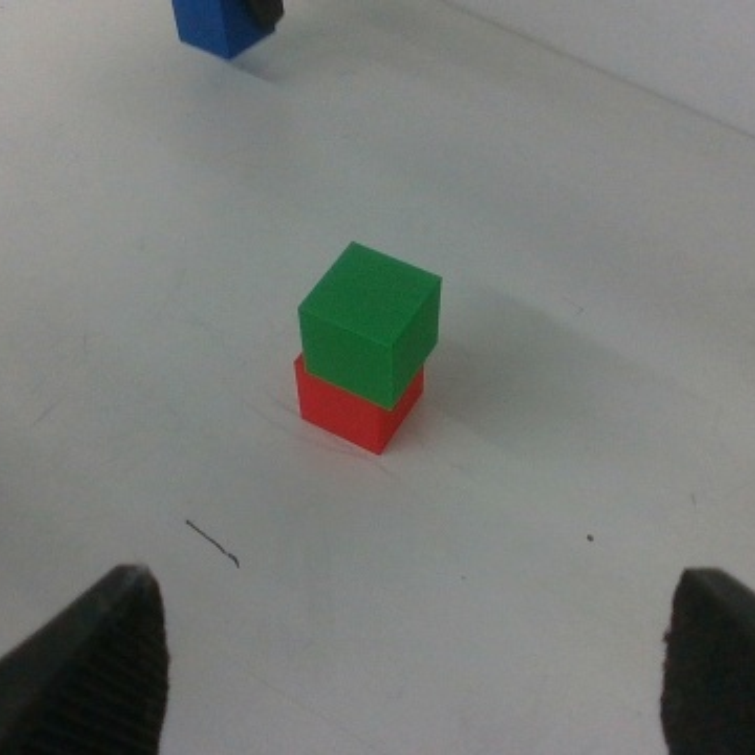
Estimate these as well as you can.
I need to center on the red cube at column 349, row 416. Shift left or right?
left
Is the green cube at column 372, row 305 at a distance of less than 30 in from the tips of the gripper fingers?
Yes
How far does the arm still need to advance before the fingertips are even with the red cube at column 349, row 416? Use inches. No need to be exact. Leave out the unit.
14
